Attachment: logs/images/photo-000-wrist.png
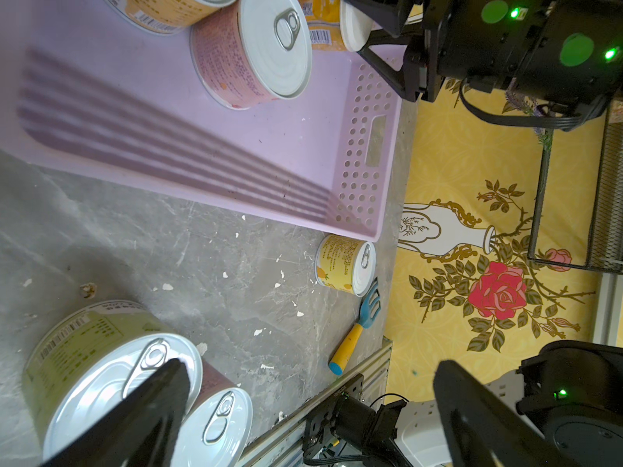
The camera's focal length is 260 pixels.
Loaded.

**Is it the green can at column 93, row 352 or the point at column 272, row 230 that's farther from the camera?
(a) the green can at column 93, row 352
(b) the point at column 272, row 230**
b

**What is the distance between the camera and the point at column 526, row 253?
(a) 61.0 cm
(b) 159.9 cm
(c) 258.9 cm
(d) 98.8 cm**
a

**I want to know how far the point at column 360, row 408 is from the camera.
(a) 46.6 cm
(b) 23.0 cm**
a

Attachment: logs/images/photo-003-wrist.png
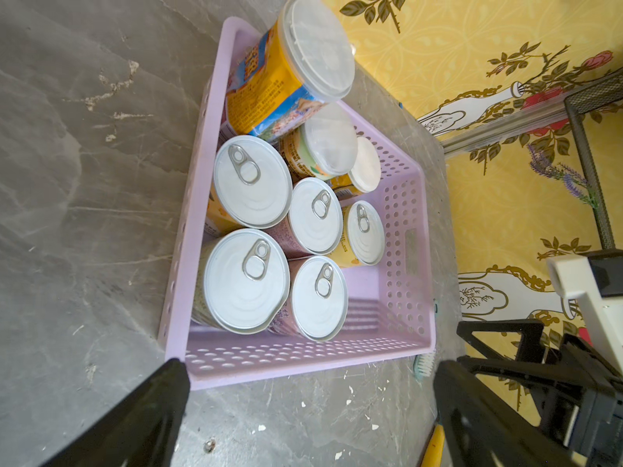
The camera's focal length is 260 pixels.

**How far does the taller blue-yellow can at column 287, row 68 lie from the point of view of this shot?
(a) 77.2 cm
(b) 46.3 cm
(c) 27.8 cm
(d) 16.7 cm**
d

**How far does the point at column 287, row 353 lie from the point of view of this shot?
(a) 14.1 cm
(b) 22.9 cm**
b

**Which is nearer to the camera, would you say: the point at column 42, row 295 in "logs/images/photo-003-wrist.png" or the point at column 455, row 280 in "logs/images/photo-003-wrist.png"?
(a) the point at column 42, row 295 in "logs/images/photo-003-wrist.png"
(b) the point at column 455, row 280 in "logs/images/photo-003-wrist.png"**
a

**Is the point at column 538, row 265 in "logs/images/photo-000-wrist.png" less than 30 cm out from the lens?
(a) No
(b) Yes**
a

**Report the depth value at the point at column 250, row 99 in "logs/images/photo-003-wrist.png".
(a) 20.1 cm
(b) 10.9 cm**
a

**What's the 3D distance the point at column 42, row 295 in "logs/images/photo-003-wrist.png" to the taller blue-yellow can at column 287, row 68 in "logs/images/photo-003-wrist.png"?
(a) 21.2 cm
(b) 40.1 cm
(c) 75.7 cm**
a

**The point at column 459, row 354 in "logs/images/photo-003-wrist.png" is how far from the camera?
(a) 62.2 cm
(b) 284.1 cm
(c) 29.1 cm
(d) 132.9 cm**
a

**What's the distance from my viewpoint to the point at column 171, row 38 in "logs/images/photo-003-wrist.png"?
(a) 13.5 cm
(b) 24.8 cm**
b

